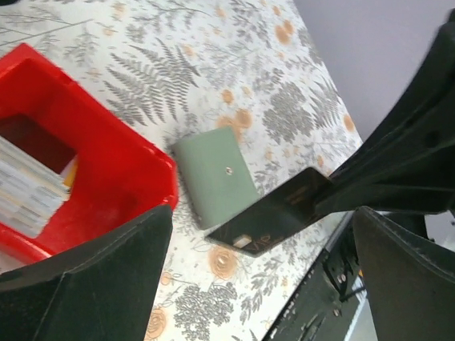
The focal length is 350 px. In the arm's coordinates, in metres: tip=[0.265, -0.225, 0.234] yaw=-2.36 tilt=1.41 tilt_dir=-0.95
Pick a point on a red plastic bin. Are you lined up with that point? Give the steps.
Red plastic bin: pixel (125, 178)
Going straight down, the gripper lands at: (75, 269)
Offset right in the image ≈ 0.017 m
Offset up in the image ≈ 0.084 m
Image right, in the arm's axes = (cos(yaw), sin(yaw)) = (cos(-2.36), sin(-2.36)) = (-0.710, -0.704)
Image up, in the arm's axes = (-sin(yaw), cos(yaw)) = (0.704, -0.710)
Move = offset right * image right + offset up * image up = 0.017 * (-0.710, -0.704) + 0.084 * (0.704, -0.710) = (0.047, -0.072) m
Target = tip + move = (0.265, -0.225) + (0.047, -0.072) = (0.312, -0.297) m
Distance to move = sqrt(0.047^2 + (-0.072)^2) = 0.086 m
Lined up (within 0.02 m)? 0.086 >= 0.02, so no
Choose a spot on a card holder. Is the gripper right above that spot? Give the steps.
Card holder: pixel (210, 161)
Going straight down, the gripper lands at: (75, 269)
Offset right in the image ≈ 0.106 m
Offset up in the image ≈ 0.133 m
Image right, in the arm's axes = (cos(yaw), sin(yaw)) = (cos(-2.36), sin(-2.36)) = (-0.710, -0.704)
Image up, in the arm's axes = (-sin(yaw), cos(yaw)) = (0.704, -0.710)
Move = offset right * image right + offset up * image up = 0.106 * (-0.710, -0.704) + 0.133 * (0.704, -0.710) = (0.018, -0.169) m
Target = tip + move = (0.265, -0.225) + (0.018, -0.169) = (0.283, -0.394) m
Distance to move = sqrt(0.018^2 + (-0.169)^2) = 0.170 m
Lined up (within 0.02 m)? 0.170 >= 0.02, so no
